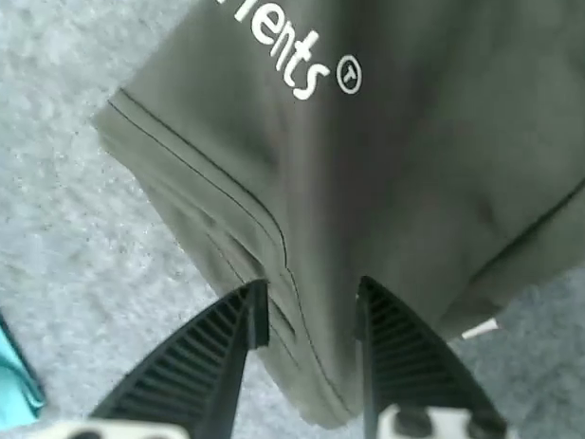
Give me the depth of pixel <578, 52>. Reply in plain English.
In this image, the depth of pixel <578, 52> is roughly 5.9in.
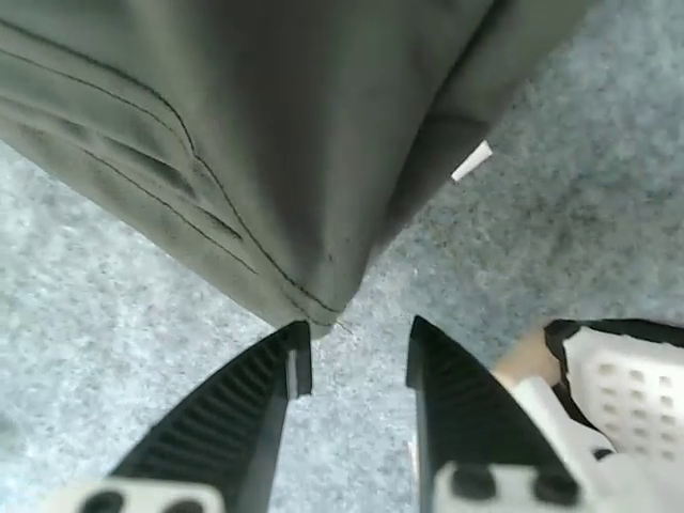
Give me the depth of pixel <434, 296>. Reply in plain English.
In this image, the depth of pixel <434, 296> is roughly 6.5in.
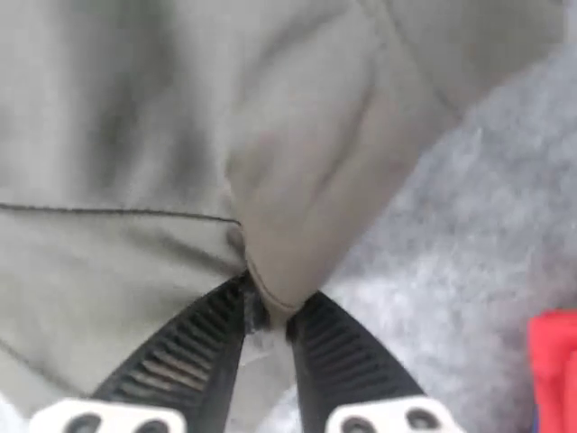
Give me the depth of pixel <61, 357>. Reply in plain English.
In this image, the depth of pixel <61, 357> is roughly 5.2in.
